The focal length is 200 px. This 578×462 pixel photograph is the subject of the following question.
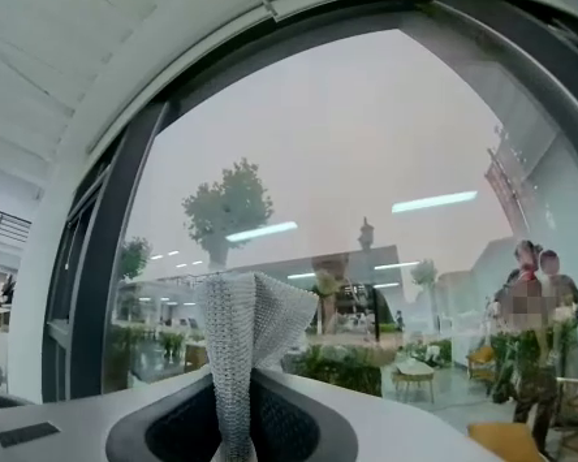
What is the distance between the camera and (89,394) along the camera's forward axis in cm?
29.8

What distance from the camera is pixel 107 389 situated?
0.364 m

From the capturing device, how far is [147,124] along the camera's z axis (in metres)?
0.872

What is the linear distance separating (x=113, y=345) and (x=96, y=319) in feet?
0.403

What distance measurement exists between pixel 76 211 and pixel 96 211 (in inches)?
26.39

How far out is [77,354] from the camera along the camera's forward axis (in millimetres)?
328

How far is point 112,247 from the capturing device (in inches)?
22.69

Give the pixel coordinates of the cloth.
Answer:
(238,326)

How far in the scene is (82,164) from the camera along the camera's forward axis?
1063 mm

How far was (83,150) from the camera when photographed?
1080 millimetres

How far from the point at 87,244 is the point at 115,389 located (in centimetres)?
57.9

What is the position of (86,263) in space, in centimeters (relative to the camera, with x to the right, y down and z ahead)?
(-71.2, 8.5, 46.4)

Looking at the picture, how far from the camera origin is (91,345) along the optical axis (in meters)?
0.386

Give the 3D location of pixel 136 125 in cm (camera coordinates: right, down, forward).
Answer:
(-75.7, -60.1, 80.3)

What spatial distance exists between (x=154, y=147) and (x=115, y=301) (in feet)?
2.664
